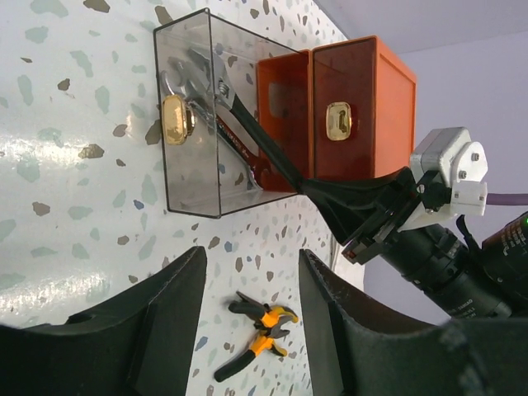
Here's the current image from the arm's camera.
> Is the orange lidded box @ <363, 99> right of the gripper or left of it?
I'm going with right.
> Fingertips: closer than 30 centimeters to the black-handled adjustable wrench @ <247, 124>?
yes
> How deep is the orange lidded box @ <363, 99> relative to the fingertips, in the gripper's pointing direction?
It's 21.5 centimeters.
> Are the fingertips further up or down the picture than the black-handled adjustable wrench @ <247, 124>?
The fingertips are further down in the picture.
